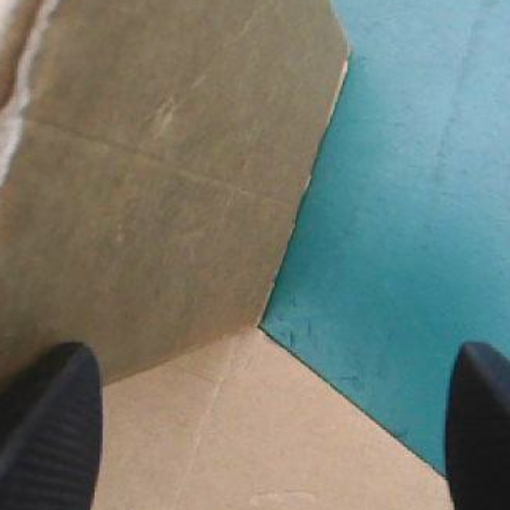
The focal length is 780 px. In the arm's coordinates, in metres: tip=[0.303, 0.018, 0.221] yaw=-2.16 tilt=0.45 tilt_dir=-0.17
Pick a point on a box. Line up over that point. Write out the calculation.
Box: at (152, 168)
Going straight down, the gripper lands at: (343, 308)
Gap right in the picture ≈ -0.022 m
Gap up in the picture ≈ 0.036 m
Picture right, in the arm's axes = (cos(yaw), sin(yaw)) = (cos(-2.16), sin(-2.16)) = (-0.556, -0.831)
Picture up, in the arm's axes = (-sin(yaw), cos(yaw)) = (0.831, -0.556)
Move = gap right · picture right + gap up · picture up = -0.022 · (-0.556, -0.831) + 0.036 · (0.831, -0.556) = (0.042, -0.002) m
New position = tip + move = (0.303, 0.018) + (0.042, -0.002) = (0.345, 0.016) m
Distance to move = √(0.042² + (-0.002)²) = 0.042 m
Already lined up (within 0.02 m)? 0.042 ≥ 0.02, so no
